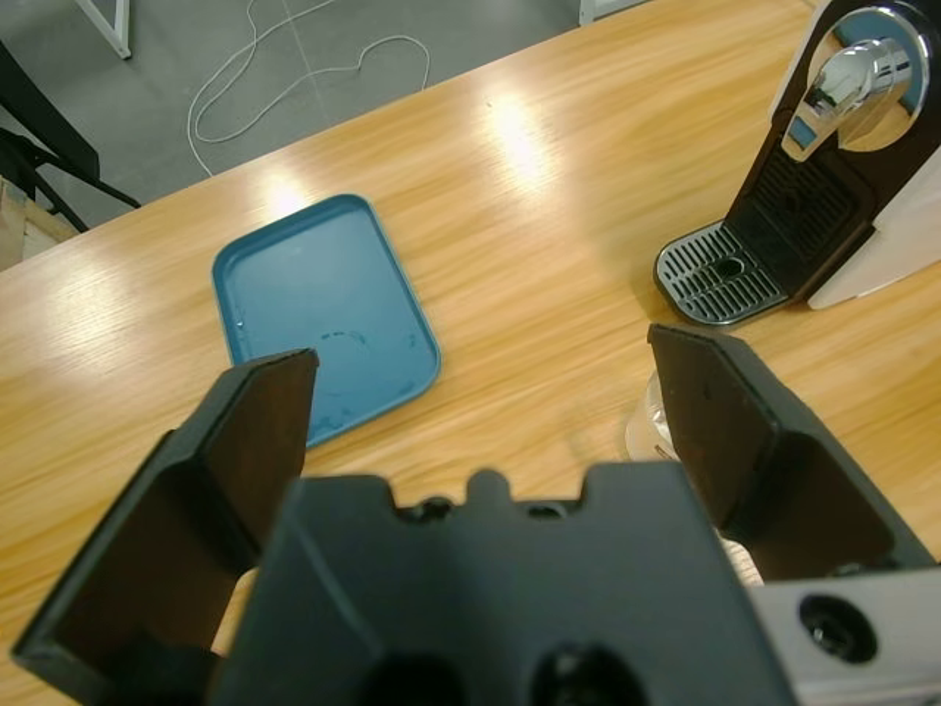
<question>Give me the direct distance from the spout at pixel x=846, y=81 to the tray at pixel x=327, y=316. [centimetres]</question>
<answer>38.2 centimetres</answer>
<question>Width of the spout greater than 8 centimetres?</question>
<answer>no</answer>
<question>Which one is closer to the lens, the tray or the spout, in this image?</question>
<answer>the spout</answer>
